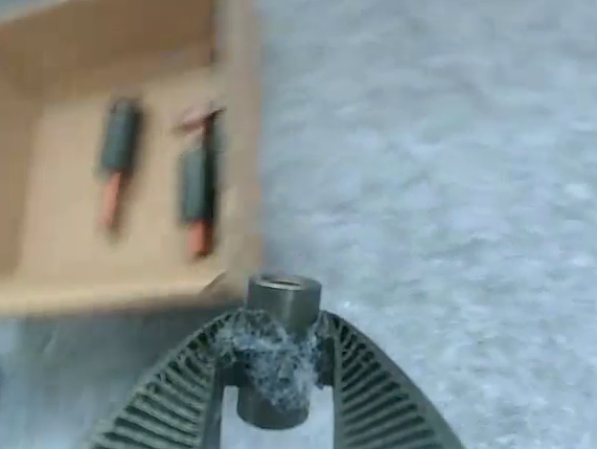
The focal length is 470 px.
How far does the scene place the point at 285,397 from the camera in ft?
0.348

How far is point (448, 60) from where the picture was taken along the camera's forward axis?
22.1 cm

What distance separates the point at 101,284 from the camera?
0.215m

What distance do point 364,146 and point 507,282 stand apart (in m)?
0.088

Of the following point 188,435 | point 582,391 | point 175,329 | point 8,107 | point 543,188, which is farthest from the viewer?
point 8,107

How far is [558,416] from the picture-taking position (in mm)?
174

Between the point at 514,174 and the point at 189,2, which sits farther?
the point at 189,2

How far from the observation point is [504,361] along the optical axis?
7.24 inches

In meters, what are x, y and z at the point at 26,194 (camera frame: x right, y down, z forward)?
(-0.159, -0.018, 0.281)

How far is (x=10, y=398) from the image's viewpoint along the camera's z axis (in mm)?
257

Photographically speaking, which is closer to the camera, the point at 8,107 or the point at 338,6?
the point at 338,6

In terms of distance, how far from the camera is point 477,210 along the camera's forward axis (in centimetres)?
20.1

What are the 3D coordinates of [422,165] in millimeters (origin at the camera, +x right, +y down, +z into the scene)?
(56, -26, 213)

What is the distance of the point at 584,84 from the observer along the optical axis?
0.199 m

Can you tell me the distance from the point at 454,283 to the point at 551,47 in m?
0.112

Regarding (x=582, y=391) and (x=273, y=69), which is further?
(x=273, y=69)

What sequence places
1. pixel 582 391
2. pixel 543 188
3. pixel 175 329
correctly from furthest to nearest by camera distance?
pixel 175 329 > pixel 543 188 > pixel 582 391

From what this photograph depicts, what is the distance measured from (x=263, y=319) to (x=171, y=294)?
0.287ft

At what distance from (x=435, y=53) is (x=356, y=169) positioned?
6.6 centimetres

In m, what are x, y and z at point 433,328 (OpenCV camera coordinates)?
(0.056, 0.043, 0.195)

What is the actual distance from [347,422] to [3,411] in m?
0.248

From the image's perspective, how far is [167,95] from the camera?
266mm

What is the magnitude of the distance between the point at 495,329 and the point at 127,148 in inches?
7.82
